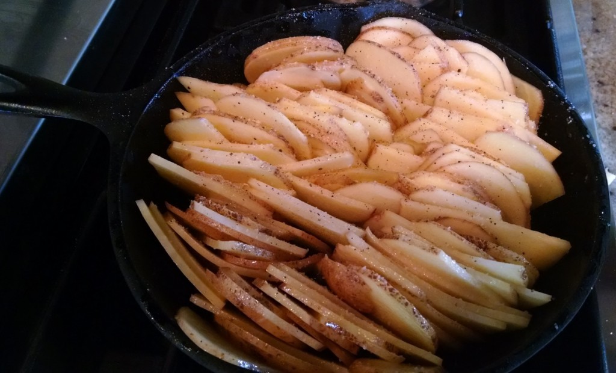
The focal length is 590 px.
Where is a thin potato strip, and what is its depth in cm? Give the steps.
Position in the image: (304, 214)
Endpoints: (248, 183), (361, 234)
Span in pixels = √((361 - 248)² + (234 - 183)²) = 124 px
Actual span ≈ 6.7 cm
Depth = focal length × actual span / span in pixels = 590 × 6.7 / 124 = 31.9 cm
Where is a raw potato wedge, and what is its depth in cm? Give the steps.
Position in the image: (379, 301)
Endpoints: (322, 260), (435, 345)
Span in pixels = √((435 - 322)² + (345 - 260)²) = 141 px
Actual span ≈ 6.8 cm
Depth = focal length × actual span / span in pixels = 590 × 6.8 / 141 = 28.5 cm
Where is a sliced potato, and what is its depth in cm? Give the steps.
Position in the image: (387, 68)
Endpoints: (353, 42), (420, 93)
Span in pixels = √((420 - 353)² + (93 - 42)²) = 84 px
Actual span ≈ 5.6 cm
Depth = focal length × actual span / span in pixels = 590 × 5.6 / 84 = 39.3 cm
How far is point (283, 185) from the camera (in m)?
0.335
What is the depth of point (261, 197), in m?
0.326
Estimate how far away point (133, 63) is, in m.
0.459
